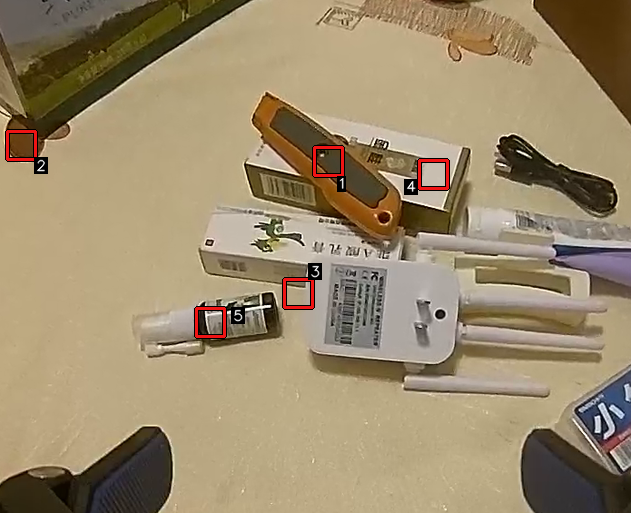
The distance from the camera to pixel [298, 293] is 43.8 cm.
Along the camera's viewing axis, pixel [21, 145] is 54.0 cm out.
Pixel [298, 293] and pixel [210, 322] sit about 6.4 cm from each other.
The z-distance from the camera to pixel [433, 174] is 44.4 cm.
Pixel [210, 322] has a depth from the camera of 40.5 cm.
